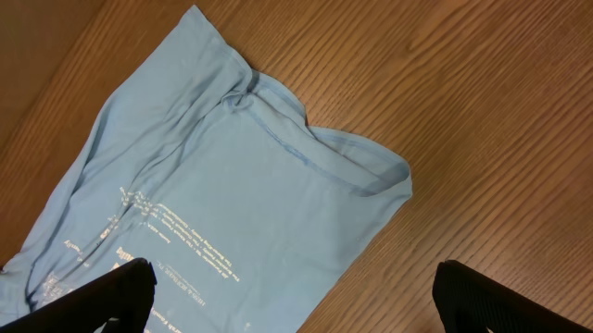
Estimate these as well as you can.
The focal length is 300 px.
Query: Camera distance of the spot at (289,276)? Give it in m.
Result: Around 0.391 meters
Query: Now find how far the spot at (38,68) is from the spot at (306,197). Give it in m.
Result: Around 0.428 meters
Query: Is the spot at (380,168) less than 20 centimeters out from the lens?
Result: No
